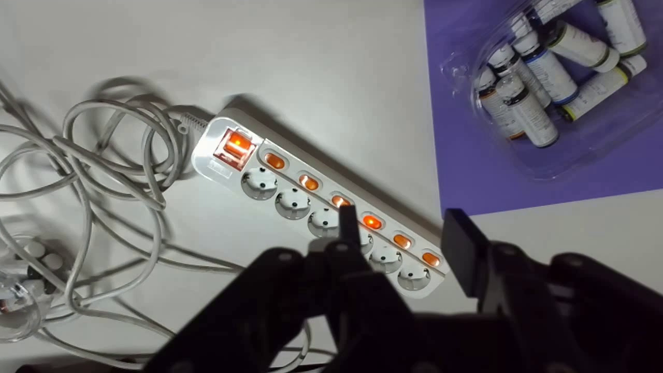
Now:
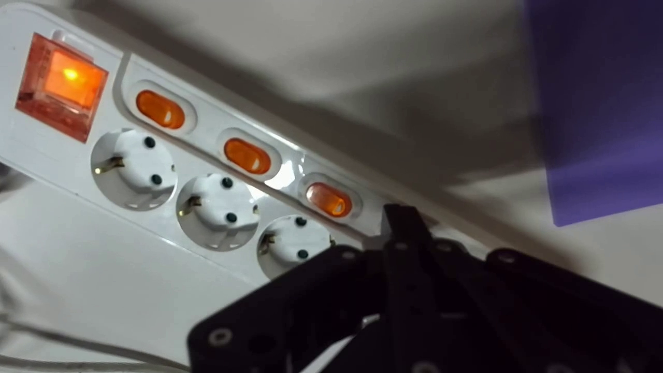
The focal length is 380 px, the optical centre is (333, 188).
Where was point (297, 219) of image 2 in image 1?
[325, 208]
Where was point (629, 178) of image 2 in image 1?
[476, 200]
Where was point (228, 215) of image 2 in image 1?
[293, 203]
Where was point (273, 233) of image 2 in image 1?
[313, 213]
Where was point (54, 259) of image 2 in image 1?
[197, 214]
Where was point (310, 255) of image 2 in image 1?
[328, 223]
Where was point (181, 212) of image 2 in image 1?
[275, 201]
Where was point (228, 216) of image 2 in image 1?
[293, 204]
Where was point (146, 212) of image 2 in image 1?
[262, 201]
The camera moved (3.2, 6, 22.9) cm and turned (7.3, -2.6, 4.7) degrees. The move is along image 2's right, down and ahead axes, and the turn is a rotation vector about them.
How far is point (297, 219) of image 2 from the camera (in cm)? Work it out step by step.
In image 1: (325, 208)
Lens distortion: small
Corrected for the turn = (325, 208) rotated by (-7.3, 2.6, -4.7) degrees = (346, 257)
Shift in x = 346 - 297 = 49 px
Pixels from centre = 346 - 333 = 13 px
Depth = (focal length * move right - pixels from centre * move ahead) / shift = (380 * 3.2 - 13 * 22.9) / 49 = (1216 - 297.7) / 49 = 918.3 / 49 = 18.7 cm
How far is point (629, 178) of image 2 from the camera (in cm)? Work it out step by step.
In image 1: (476, 200)
Lens distortion: small
Corrected for the turn = (476, 200) rotated by (-7.3, 2.6, -4.7) degrees = (500, 237)
Shift in x = 500 - 629 = -129 px
Pixels from centre = 500 - 333 = 167 px
Depth = (focal length * move right - pixels from centre * move ahead) / shift = (380 * 3.2 - 167 * 22.9) / (-129) = (1216 - 3824.3) / (-129) = -2608.3 / (-129) = 20.2 cm
